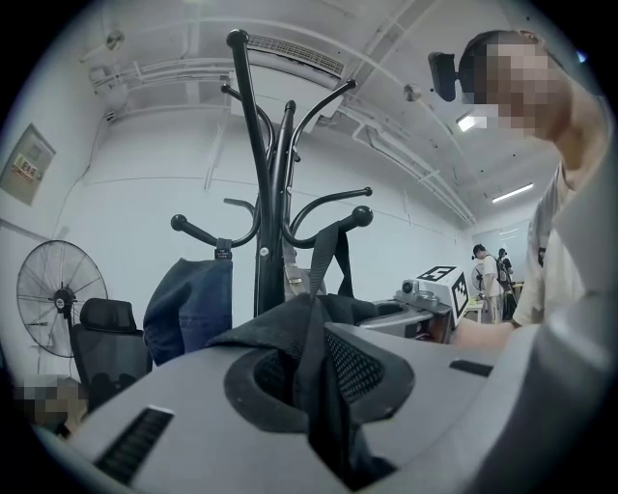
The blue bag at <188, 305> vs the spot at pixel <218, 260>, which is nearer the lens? the blue bag at <188, 305>
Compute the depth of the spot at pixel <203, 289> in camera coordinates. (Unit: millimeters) roughly 125 millimeters
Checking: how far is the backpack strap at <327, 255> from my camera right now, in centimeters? roughly 13.7 centimeters
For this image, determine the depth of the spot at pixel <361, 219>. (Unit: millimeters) roughly 137 millimeters
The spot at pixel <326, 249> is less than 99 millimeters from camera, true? no
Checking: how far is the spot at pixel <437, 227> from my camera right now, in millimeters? roughly 2479 millimeters
